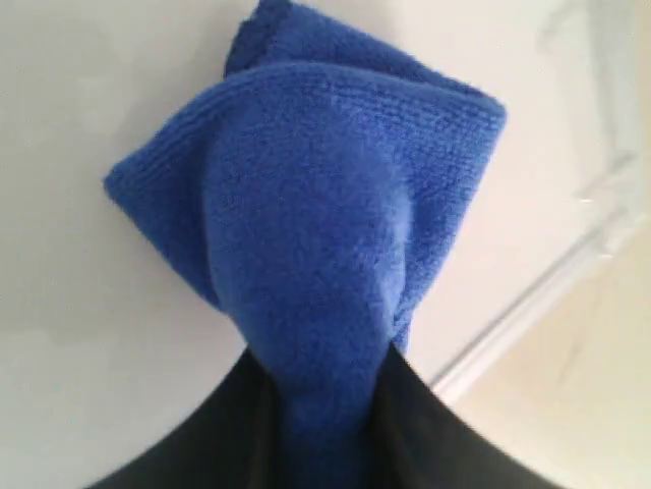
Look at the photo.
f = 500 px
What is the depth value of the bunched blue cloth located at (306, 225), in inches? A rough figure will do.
3 inches
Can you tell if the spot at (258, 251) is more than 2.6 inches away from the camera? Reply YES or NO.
YES
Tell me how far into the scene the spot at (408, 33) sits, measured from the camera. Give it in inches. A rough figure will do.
5 inches
